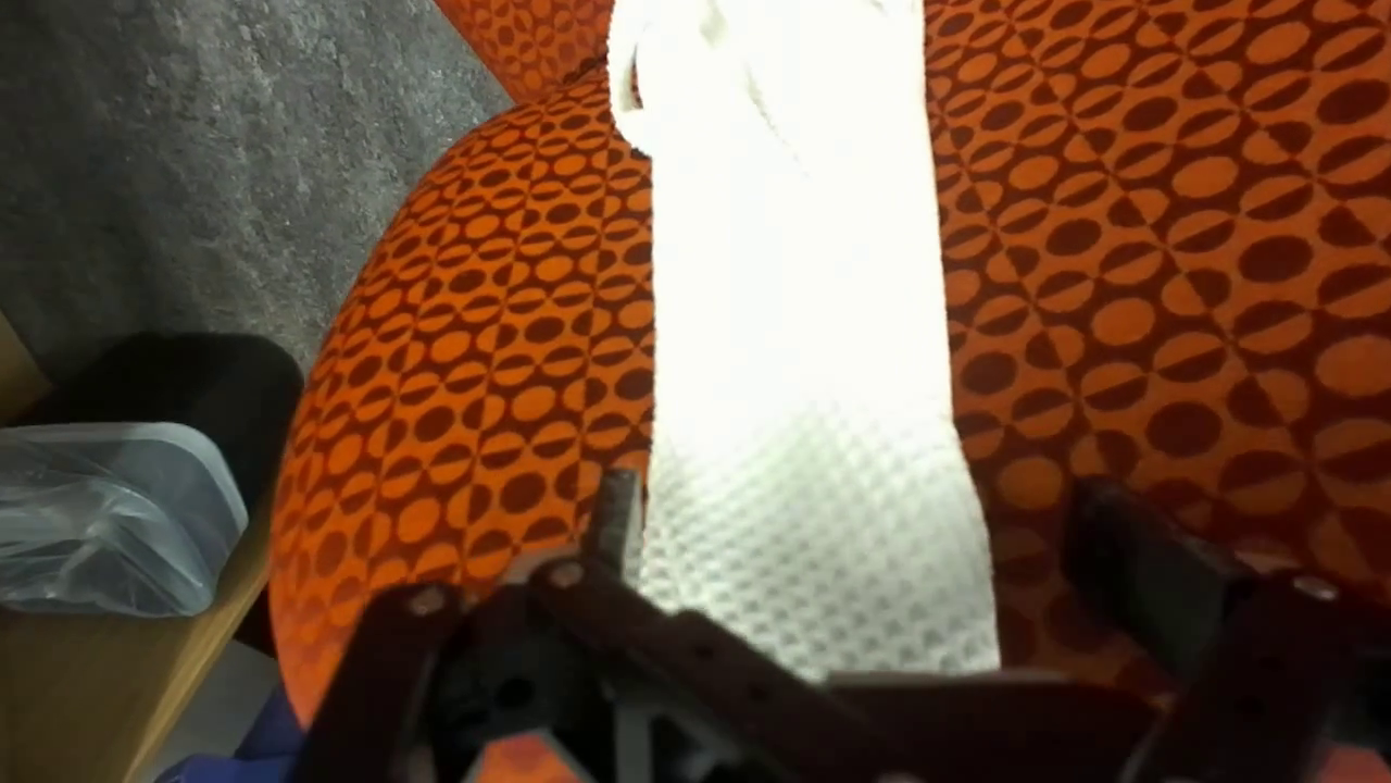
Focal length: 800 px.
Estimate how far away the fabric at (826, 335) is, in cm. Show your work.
Actual size ≈ 7.3 cm
Edge pixels: (655, 345), (947, 328)
Apparent size = √((947 - 655)² + (345 - 328)²) = 292 px
Depth = focal length × actual size / apparent size = 800 × 7.3 / 292 = 20.0 cm
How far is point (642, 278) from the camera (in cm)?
24.5
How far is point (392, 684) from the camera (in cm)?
9.2
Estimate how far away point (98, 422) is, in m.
1.194
